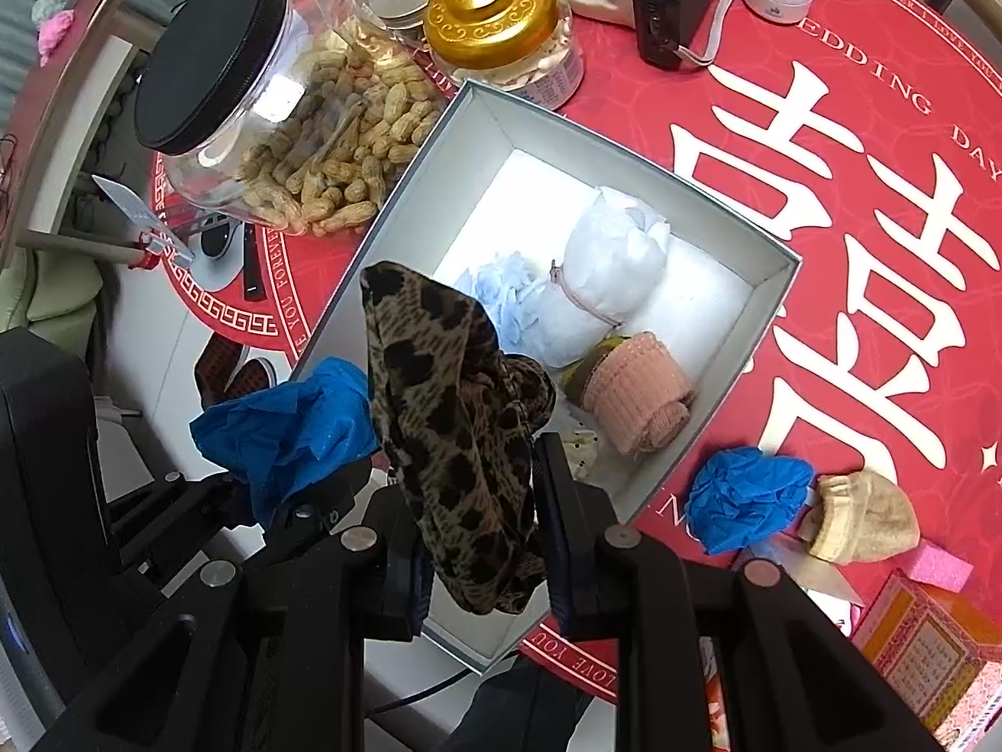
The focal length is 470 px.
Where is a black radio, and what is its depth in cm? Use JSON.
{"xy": [683, 1], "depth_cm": 22.1}
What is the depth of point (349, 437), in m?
0.147
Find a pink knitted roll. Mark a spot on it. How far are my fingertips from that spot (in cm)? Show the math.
Where the fingertips would meet: pixel (491, 459), depth ≈ 12.9 cm
Pink knitted roll: pixel (641, 394), depth ≈ 24.7 cm
Ahead = object depth - fingertip depth = 24.7 - 12.9 = 11.8 cm
Right of the fingertips ≈ 8.3 cm
Down from the fingertips ≈ -0.1 cm
Straight-line distance = sqrt(ahead^2 + right^2 + down^2) = sqrt(11.8^2 + 8.3^2 + (-0.1)^2) = 14.4 cm
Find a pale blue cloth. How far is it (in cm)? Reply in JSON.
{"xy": [507, 299], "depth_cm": 29.2}
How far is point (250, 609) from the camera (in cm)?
6.3
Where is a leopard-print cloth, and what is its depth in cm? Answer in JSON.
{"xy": [457, 413], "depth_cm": 7.3}
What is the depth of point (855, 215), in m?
0.249
